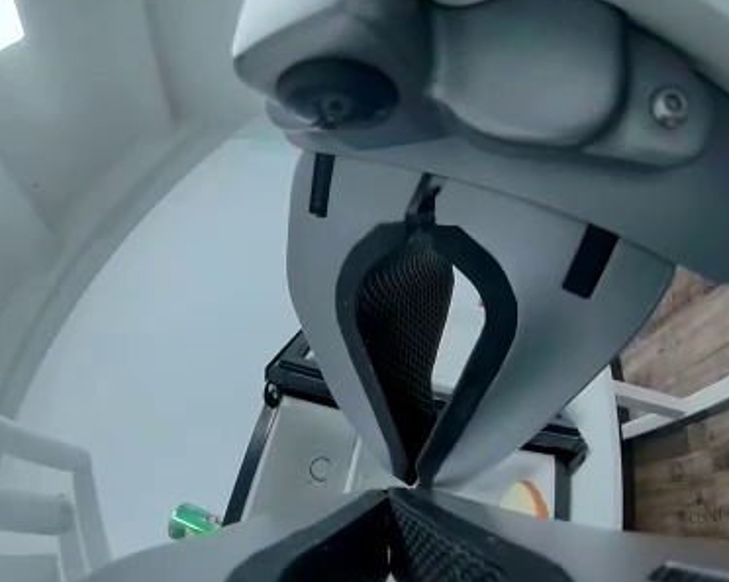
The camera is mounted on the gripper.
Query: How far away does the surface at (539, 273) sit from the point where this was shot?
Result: About 6.4 centimeters.
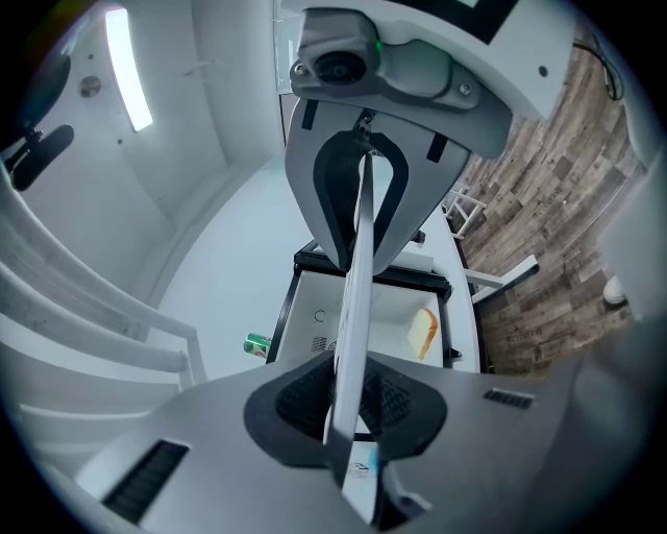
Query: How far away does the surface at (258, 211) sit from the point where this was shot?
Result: About 143.4 centimeters.
